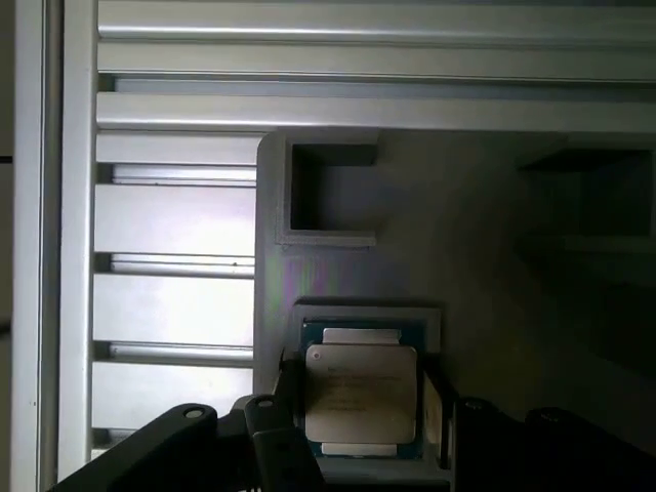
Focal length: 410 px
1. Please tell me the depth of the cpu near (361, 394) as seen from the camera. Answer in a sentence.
The depth is 15.4 cm.
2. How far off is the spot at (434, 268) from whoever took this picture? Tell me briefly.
Around 16.8 cm.
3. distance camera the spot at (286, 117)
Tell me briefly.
Estimated at 17.5 cm.
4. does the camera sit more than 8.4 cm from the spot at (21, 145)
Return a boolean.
true
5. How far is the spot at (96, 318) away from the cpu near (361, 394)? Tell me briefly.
Somewhere around 12.2 cm.
